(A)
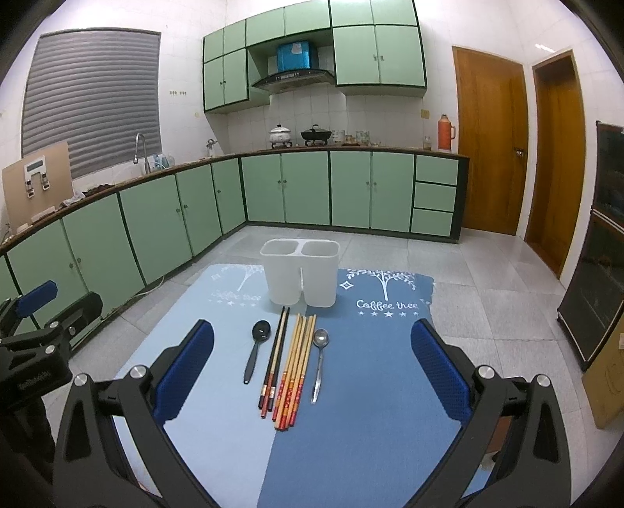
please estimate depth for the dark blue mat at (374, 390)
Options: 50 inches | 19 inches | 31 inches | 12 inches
12 inches
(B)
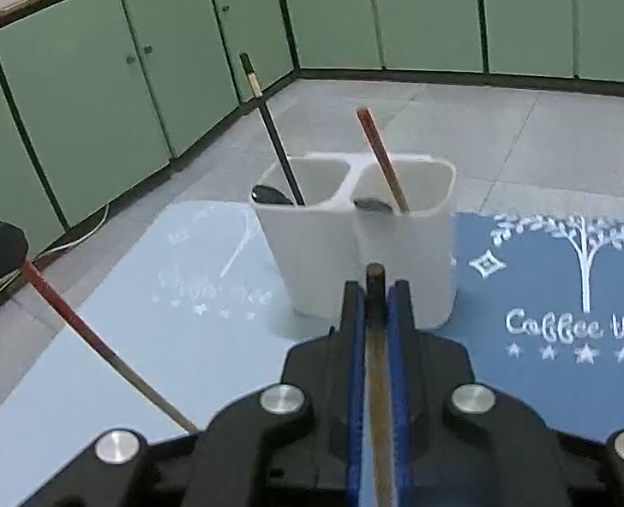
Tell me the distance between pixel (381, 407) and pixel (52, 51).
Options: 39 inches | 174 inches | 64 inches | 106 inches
64 inches
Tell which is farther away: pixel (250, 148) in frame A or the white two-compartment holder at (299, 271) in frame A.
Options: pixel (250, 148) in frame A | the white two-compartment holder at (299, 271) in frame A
pixel (250, 148) in frame A
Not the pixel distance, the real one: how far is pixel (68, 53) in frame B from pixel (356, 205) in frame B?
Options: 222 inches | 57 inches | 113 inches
57 inches
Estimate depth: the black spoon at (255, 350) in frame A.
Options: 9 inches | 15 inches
15 inches
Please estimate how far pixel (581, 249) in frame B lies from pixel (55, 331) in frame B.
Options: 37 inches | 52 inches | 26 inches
52 inches
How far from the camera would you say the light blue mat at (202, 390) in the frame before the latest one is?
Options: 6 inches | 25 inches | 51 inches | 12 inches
12 inches
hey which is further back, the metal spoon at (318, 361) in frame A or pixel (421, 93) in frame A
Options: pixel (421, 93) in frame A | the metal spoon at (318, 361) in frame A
pixel (421, 93) in frame A
